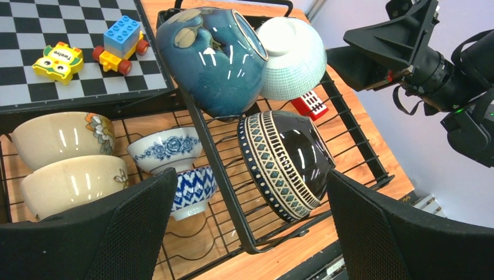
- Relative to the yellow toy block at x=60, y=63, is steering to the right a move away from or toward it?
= away from
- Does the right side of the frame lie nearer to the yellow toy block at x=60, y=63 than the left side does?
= no
